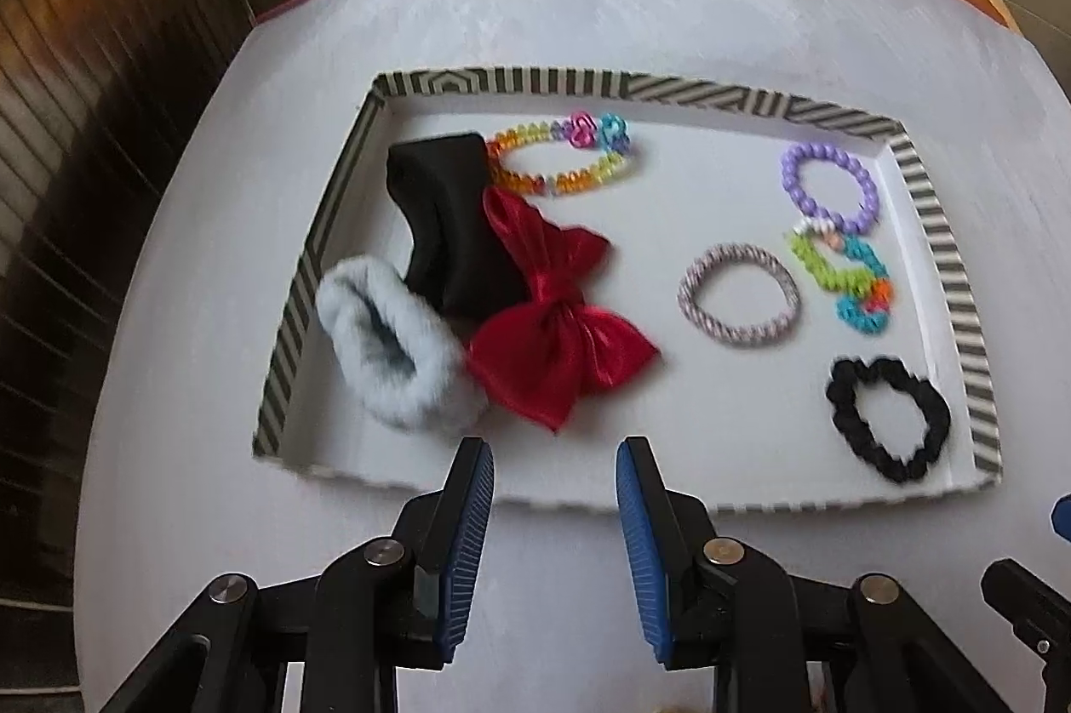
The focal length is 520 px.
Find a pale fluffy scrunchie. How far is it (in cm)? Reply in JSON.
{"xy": [402, 359], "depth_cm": 19.1}
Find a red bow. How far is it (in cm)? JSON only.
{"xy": [553, 348], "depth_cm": 21.3}
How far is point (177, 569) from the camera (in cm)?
18.4
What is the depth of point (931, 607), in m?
0.18
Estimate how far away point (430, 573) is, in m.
0.07
